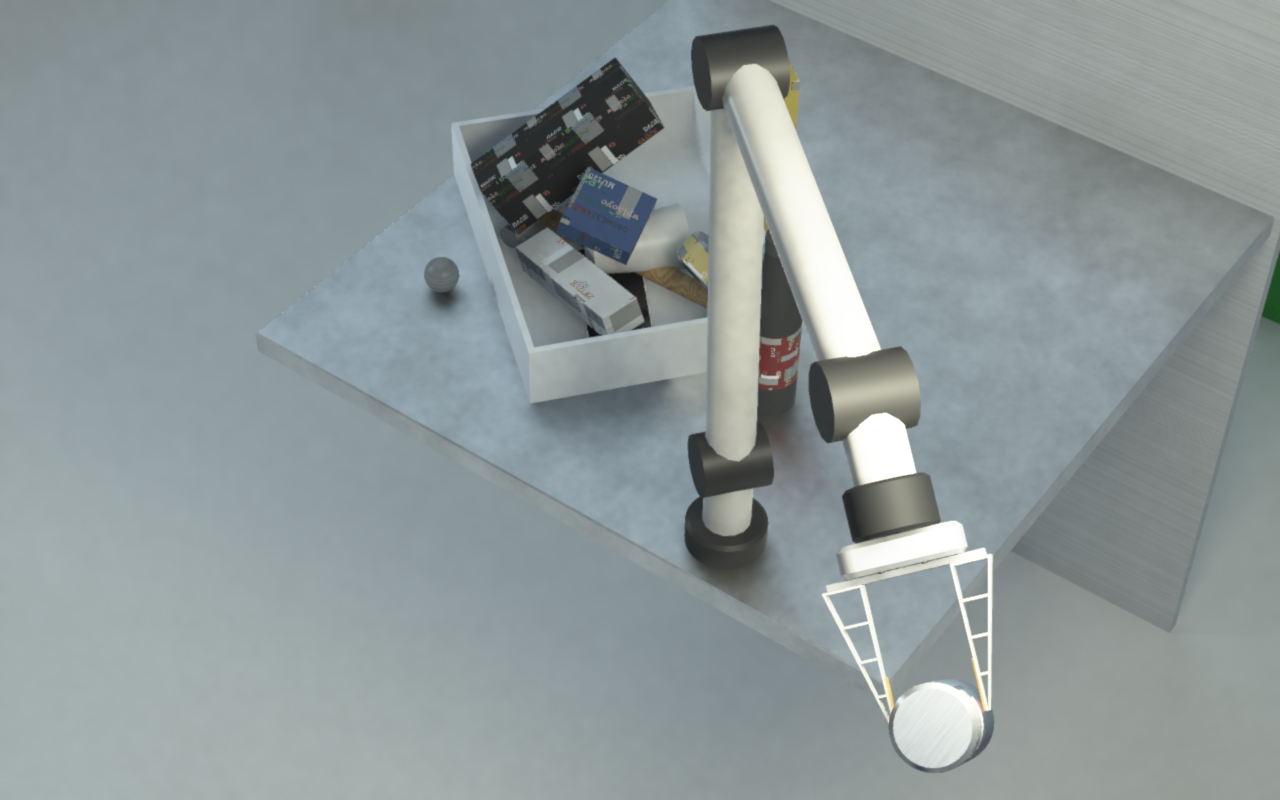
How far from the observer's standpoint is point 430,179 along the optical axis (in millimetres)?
3986

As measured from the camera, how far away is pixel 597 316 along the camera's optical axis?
8.325 ft

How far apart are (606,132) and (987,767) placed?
1.060m

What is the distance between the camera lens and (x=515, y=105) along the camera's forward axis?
413.1cm

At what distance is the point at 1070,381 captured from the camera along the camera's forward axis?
2.576 metres

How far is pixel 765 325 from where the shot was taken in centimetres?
243.9

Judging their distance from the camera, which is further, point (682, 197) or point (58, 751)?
point (58, 751)

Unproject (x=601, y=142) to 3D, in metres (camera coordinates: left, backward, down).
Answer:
(0.043, -2.652, -0.290)

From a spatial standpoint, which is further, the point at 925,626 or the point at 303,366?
the point at 303,366

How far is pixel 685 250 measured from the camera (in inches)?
101.40

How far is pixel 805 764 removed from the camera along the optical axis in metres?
3.144

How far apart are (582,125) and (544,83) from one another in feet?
5.141

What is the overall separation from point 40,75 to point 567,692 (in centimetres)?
166.5

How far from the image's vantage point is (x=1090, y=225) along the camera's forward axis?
276.1 cm

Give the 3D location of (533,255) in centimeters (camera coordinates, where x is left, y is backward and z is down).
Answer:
(11.9, -264.0, -16.2)

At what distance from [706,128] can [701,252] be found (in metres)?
0.272

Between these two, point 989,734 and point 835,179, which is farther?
point 835,179
